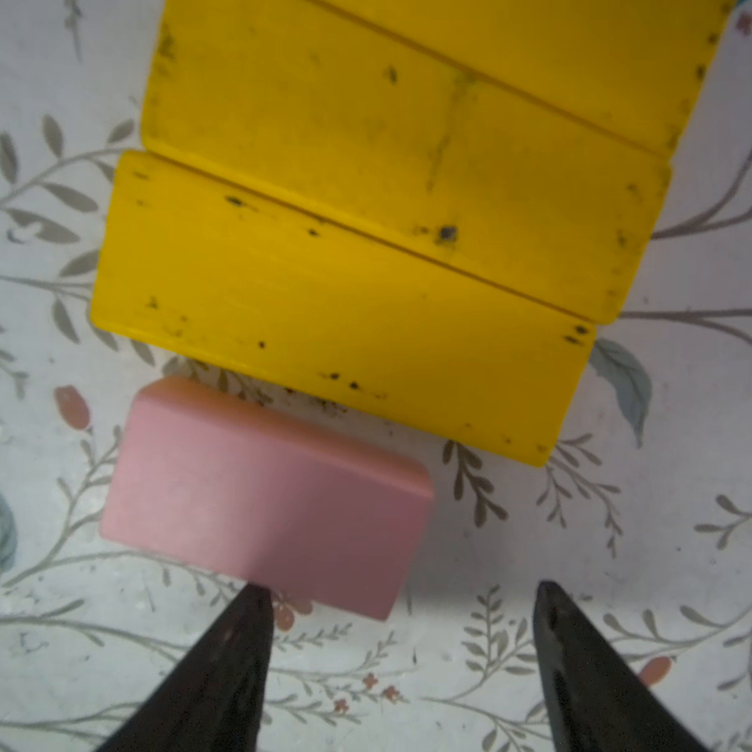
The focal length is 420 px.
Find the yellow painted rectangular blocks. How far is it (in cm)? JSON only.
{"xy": [361, 294], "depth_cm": 7.7}
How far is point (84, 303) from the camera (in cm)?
8.8
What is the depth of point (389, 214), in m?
0.074
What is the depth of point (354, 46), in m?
0.069
